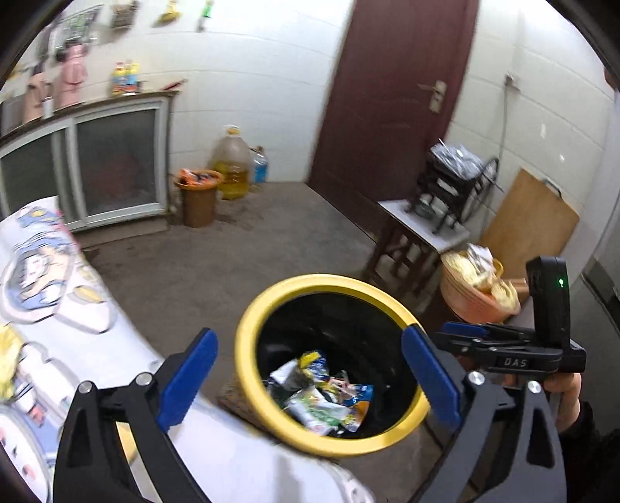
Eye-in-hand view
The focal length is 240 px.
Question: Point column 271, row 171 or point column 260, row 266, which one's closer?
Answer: Point column 260, row 266.

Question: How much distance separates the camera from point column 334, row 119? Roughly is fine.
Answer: About 1.59 meters.

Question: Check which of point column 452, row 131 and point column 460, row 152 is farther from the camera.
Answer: Point column 452, row 131.

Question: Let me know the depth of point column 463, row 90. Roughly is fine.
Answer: About 0.76 meters.

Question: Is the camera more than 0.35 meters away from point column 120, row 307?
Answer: Yep.

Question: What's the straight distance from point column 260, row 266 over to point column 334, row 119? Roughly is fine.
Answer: About 1.29 meters.

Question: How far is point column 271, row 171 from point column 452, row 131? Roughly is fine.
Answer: About 1.40 meters.

